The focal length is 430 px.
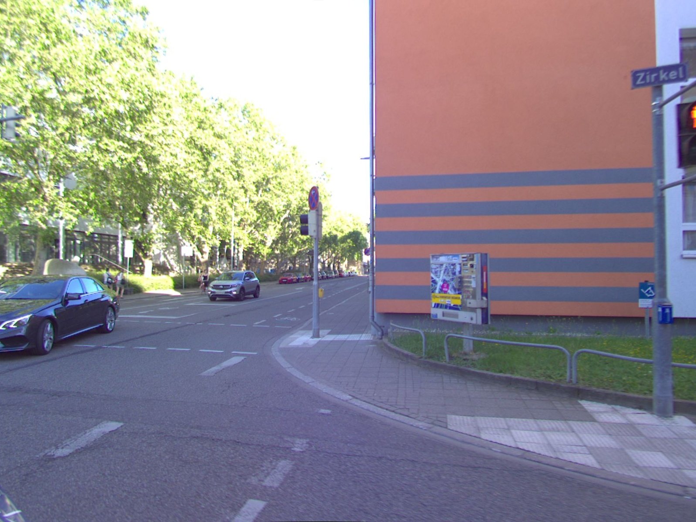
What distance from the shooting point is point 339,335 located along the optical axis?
10970 millimetres

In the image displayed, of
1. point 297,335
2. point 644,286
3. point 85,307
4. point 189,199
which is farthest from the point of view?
point 189,199

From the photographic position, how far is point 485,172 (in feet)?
29.6

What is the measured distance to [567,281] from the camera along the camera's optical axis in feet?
28.9

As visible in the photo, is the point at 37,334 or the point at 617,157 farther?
the point at 617,157

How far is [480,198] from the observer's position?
29.6ft

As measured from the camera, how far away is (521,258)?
8905 millimetres

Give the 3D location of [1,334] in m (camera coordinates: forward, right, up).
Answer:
(7.43, -6.23, -1.29)

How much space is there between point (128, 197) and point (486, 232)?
98.3 feet

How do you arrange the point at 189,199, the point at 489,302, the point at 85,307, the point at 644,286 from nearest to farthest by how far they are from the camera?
the point at 489,302 → the point at 644,286 → the point at 85,307 → the point at 189,199

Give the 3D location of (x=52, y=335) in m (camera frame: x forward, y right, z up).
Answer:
(7.97, -5.65, -1.38)

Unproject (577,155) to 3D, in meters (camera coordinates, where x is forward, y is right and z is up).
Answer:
(8.84, 4.50, 2.01)

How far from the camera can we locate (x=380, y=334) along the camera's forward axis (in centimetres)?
1029

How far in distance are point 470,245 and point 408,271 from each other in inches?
53.3

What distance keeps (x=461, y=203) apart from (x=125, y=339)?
8.23 meters

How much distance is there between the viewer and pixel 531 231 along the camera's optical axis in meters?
8.89

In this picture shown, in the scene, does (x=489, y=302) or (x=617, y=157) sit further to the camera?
(x=617, y=157)

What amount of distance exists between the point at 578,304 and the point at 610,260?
3.32 ft

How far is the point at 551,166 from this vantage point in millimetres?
8888

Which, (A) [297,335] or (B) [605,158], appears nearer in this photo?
(B) [605,158]

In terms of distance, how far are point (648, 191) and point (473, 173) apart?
324 centimetres

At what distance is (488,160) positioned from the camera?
29.7 feet

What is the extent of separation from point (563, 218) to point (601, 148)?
1503 millimetres
